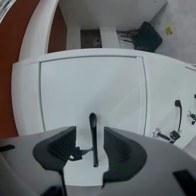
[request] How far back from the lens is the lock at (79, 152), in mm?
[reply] Approx. 111mm.
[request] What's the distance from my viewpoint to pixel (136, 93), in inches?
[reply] Approx. 4.7in.
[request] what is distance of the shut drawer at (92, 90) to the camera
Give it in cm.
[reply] Approx. 11.1cm.
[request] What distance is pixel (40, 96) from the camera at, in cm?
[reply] Approx. 10.1cm.
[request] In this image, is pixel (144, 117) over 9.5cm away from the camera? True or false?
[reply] True.
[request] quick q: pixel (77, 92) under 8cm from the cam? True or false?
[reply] False.
